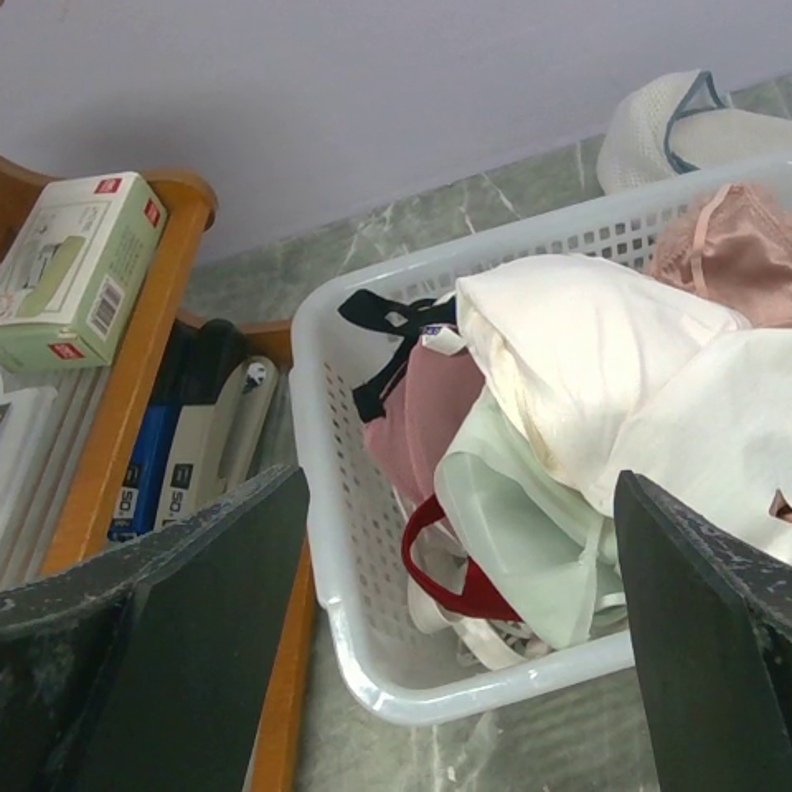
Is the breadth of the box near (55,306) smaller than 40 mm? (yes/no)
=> No.
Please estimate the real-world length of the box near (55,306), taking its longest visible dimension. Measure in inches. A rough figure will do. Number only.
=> 5
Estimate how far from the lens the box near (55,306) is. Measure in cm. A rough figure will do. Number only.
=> 33
